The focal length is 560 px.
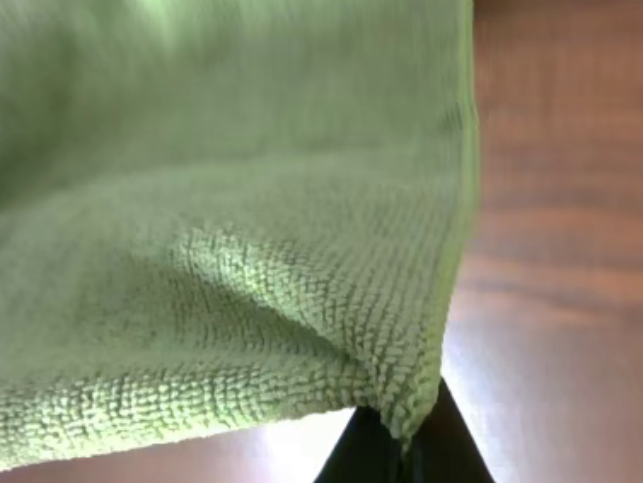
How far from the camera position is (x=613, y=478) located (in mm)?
239

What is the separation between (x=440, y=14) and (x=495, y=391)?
0.537ft

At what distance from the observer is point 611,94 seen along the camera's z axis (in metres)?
0.20

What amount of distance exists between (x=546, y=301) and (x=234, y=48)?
0.17m

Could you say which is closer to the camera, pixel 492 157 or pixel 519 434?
pixel 492 157

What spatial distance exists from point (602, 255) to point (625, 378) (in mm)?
57

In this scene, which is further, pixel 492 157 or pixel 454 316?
pixel 454 316

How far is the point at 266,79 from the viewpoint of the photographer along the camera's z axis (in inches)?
8.62

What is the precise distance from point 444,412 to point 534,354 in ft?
0.58

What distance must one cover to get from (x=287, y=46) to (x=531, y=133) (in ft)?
0.34

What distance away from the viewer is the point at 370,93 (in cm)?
20.8

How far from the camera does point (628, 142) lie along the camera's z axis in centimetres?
20.1

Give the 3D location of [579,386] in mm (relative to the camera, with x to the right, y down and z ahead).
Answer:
(114, 64, 233)

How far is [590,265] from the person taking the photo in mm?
218

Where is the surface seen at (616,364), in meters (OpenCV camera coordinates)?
(0.127, 0.054, 0.225)

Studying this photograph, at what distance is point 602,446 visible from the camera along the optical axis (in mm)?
237

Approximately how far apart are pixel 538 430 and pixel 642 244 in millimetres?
97

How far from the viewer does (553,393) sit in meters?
0.24

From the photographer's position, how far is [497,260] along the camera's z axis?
230 mm

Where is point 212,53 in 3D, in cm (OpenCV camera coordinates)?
(-4.3, -7.5, 22.6)

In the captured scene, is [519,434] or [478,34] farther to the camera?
[519,434]
